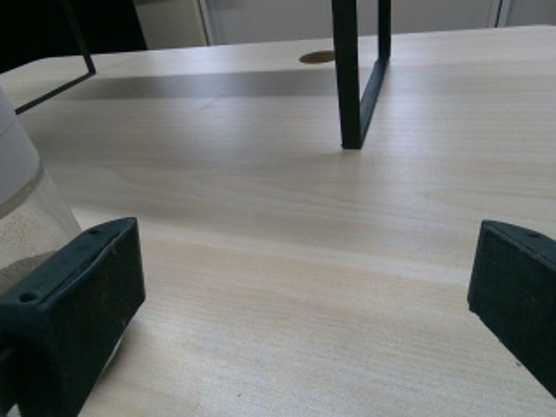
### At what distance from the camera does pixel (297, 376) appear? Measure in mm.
About 157 millimeters from the camera.

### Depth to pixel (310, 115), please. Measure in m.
Roughly 0.361 meters.

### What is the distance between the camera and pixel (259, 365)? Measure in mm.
About 163 millimeters from the camera.

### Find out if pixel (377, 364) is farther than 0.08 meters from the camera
Yes.

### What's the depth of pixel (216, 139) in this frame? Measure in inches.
13.6 inches from the camera.

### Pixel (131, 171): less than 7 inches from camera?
No.

